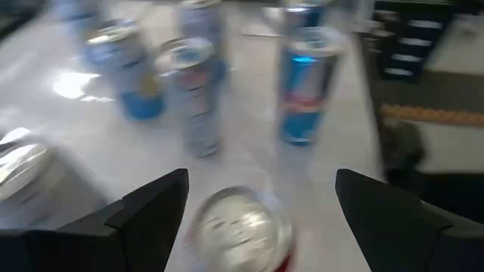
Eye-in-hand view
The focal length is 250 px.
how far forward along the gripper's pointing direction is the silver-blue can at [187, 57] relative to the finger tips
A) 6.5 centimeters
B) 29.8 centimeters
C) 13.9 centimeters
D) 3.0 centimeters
C
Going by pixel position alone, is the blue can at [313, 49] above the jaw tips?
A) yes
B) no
A
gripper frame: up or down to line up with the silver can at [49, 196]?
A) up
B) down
B
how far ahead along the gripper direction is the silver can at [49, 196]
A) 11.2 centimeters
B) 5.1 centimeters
B
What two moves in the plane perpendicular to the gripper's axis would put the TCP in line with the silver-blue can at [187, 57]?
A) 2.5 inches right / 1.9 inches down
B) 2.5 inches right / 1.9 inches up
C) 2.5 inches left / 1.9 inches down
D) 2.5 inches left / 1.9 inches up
D
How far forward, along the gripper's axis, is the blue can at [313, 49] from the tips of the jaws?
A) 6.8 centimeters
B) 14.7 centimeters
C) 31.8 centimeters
B
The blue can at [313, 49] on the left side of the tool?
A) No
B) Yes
A
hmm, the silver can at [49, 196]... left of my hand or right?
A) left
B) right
A
